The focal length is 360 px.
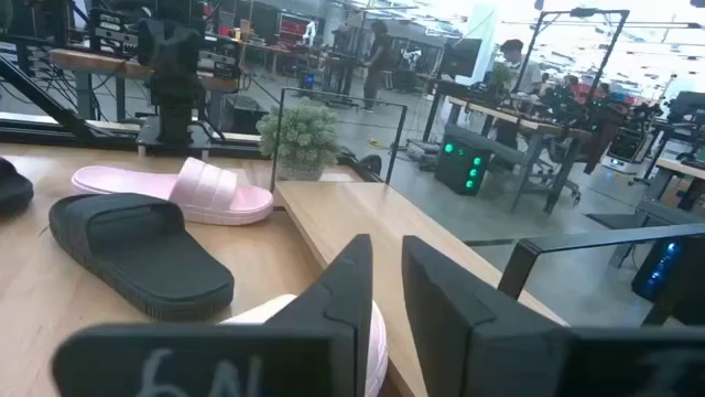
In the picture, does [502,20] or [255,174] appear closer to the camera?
[255,174]

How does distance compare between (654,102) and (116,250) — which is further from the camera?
(654,102)

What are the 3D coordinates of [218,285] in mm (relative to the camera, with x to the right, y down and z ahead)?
(-119, 78, 316)

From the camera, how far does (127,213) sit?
1.160ft

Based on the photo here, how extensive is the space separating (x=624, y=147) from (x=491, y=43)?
5.984ft

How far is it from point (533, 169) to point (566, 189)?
2.312ft

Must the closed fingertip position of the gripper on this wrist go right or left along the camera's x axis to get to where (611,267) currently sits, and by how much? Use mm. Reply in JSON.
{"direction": "right", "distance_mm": 1959}

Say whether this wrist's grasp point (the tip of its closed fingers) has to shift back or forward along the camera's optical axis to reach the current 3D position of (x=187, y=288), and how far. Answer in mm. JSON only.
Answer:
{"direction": "forward", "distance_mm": 196}

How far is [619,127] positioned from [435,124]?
1.906 metres

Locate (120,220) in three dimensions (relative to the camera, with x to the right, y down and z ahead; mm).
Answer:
(-228, 23, 347)

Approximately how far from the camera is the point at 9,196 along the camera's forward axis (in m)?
0.395

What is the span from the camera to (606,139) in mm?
3665

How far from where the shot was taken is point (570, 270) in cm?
250.8

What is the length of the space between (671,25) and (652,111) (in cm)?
80.7

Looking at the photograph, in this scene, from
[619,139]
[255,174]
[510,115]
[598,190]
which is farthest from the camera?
[598,190]

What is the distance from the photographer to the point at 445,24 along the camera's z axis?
453.0 centimetres

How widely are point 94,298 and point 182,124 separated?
0.426 metres

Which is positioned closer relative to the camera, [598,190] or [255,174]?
[255,174]

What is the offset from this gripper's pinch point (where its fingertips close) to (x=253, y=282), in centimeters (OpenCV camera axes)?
(-11.6, 7.3, 27.3)

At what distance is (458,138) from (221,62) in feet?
11.132

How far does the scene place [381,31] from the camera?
4.622m

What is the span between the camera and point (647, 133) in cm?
366.9

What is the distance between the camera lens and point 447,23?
4515mm

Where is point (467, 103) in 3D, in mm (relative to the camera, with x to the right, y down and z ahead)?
(1224, -1000, 3805)

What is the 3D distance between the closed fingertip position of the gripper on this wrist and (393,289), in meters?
0.246

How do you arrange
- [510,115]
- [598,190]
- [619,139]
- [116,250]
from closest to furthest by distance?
[116,250]
[510,115]
[619,139]
[598,190]

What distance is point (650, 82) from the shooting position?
3612mm
